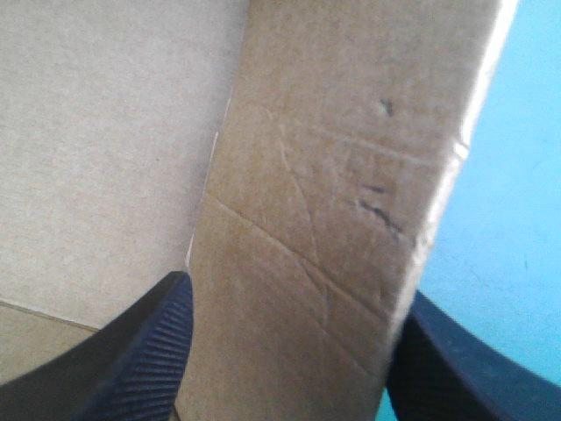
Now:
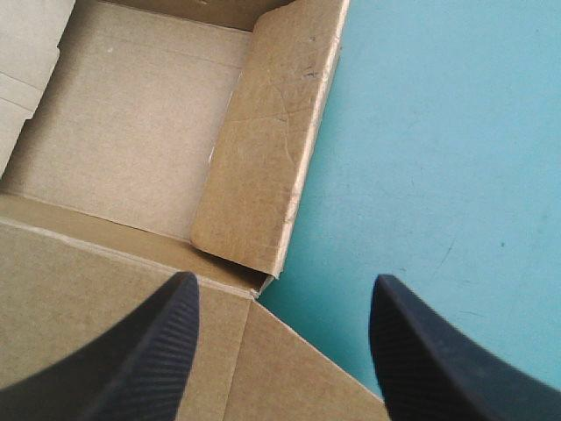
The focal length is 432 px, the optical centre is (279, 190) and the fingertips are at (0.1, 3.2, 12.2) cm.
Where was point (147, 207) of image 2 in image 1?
[97, 295]
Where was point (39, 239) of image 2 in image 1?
out of view
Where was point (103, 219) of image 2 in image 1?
[35, 313]
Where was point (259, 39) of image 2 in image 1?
[262, 19]
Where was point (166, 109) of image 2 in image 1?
[102, 135]
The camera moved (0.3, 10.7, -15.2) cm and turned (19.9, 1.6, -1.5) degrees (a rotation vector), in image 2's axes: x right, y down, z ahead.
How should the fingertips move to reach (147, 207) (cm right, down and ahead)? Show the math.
In image 1: (97, 295)
Lens distortion: small
With the camera's turn undone = (97, 295) rotated by (-19.9, -1.6, 1.5) degrees = (46, 473)
Disparity in y = 473 − 207 = 266 px
Pixels from centre = 473 − 190 = 283 px
Depth = (focal length × move down − pixels from centre × move ahead) ÷ disparity = (432 × 10.7 − 283 × (-15.2)) ÷ 266 = (4622.4 − (-4301.6)) ÷ 266 = 8924 ÷ 266 = 33.5 cm
Right of the camera = (x − centre x) × depth ÷ focal length = (147 − 279) × 33.5 ÷ 432 = -10.2 cm
Down from the camera = (y − centre y) × depth ÷ focal length = (207 − 190) × 33.5 ÷ 432 = 1.3 cm
From the fingertips = (right, down, depth) − fingertips = (-10.2, 1.3, 33.5) − (0.1, 3.2, 12.2) = (-10.3, -1.9, 21.3) cm
Between the fingers? no
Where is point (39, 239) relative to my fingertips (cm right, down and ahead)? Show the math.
In image 1: out of view, so can't triangulate
Depth by eye ≈ 21.6 cm
Right of the camera ≈ -11.8 cm
Down from the camera ≈ 2.4 cm
From the fingertips = (right, down, depth) − fingertips = (-11.8, 2.4, 21.6) − (0.1, 3.2, 12.2) = (-11.9, -0.8, 9.4) cm
Between the fingers? no
